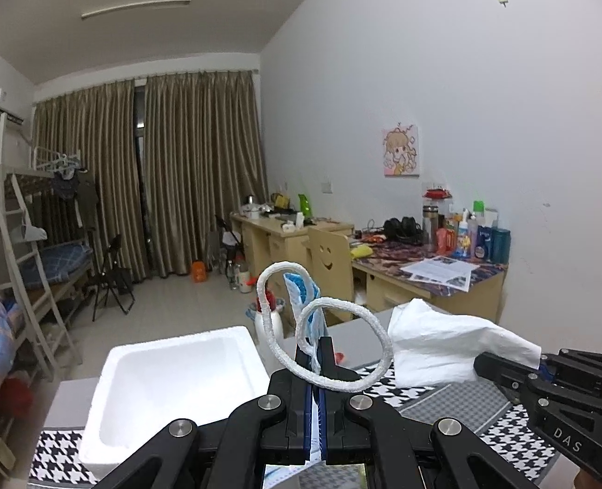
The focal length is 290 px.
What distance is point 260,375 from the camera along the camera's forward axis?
0.768 feet

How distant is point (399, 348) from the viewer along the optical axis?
0.636ft

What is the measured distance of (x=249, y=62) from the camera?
3.571m

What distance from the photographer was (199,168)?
3544 mm

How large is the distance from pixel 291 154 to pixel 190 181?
4.767ft

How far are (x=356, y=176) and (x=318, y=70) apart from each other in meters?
1.162

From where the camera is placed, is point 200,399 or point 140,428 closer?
point 140,428

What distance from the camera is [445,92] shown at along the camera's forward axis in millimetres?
1201

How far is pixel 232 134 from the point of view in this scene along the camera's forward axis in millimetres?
3664

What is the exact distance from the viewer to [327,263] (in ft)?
4.427

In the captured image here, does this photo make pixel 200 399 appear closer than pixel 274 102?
Yes

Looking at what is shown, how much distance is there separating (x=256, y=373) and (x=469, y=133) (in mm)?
1400

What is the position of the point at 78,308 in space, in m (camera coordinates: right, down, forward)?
(-2.599, 0.660, 2.521)

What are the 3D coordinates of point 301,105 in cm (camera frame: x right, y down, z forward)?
(-0.3, -140.7, 266.0)

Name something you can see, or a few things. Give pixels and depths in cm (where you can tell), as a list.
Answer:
- tissue (441, 342): 18.0 cm
- red-capped pump bottle (270, 319)
- blue face mask (307, 305)
- open foam box (172, 384): 28.9 cm

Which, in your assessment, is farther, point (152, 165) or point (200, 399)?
point (152, 165)

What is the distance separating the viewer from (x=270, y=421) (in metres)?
0.069

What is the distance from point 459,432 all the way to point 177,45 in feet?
14.062
